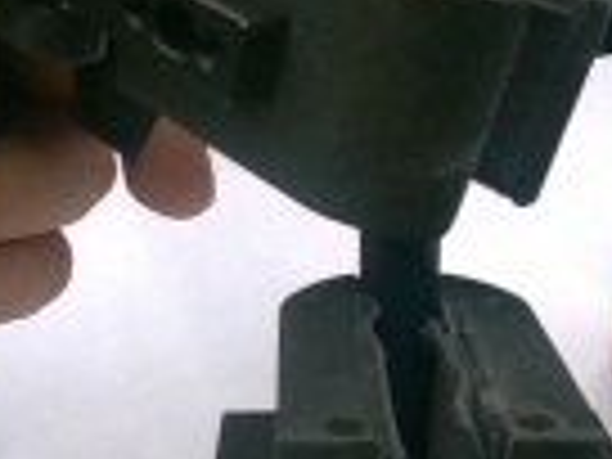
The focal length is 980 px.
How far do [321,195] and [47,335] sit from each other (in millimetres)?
278

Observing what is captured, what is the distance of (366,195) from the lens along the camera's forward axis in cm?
9.2

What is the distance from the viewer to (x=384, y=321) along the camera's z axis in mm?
86

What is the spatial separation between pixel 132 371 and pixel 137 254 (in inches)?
3.24

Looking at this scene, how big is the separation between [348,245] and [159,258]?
0.078m

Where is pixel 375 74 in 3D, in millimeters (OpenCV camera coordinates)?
(6, -13, 85)

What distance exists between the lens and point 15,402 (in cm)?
31.6

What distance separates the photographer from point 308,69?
89 mm

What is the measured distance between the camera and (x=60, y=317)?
1.186 ft

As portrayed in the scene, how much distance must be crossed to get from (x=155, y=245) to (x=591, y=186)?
0.200 meters

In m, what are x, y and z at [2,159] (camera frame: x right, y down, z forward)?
(-0.050, -0.011, 0.163)

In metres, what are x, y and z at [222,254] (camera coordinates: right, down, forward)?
(-0.034, 0.011, 0.403)

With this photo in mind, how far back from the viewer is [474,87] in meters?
0.086

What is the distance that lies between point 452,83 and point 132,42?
0.112ft

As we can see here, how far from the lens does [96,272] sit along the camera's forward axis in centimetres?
39.0

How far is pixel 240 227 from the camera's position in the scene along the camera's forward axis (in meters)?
0.425

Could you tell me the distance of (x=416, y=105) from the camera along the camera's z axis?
8.5 cm

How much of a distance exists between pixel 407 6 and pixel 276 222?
1.137ft
